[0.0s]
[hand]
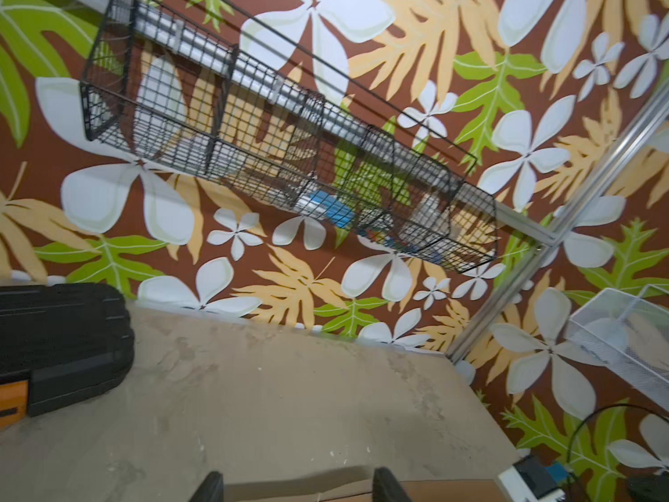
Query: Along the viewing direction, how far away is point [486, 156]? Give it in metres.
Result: 0.60 m
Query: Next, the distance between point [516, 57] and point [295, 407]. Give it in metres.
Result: 0.63 m
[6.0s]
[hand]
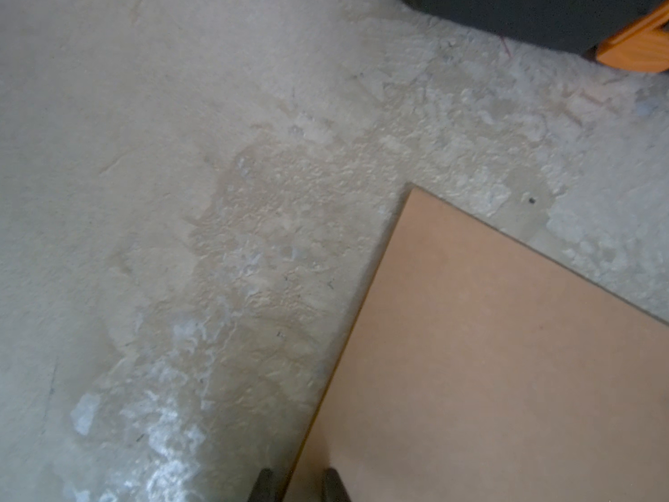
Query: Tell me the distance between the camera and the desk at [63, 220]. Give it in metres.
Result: 0.09 m
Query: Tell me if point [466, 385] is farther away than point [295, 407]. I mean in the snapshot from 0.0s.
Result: yes
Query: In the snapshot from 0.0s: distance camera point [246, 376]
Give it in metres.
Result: 0.46 m
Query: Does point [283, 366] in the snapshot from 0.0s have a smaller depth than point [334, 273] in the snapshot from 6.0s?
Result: no
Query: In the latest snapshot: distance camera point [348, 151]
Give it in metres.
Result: 0.11 m
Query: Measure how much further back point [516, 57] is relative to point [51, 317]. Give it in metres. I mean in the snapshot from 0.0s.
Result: 0.21 m
